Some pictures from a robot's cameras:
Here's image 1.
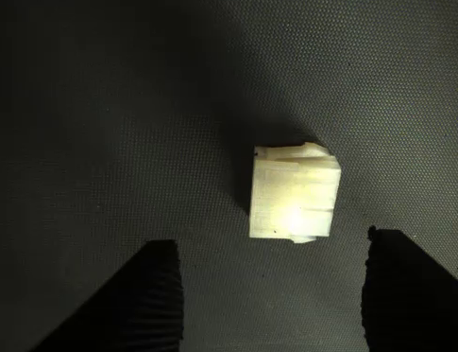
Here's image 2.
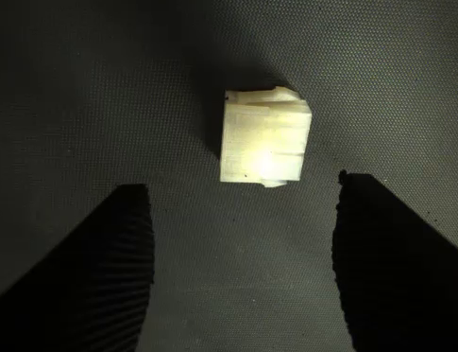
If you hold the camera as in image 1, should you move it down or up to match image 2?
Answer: down
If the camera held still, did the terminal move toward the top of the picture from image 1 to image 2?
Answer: yes
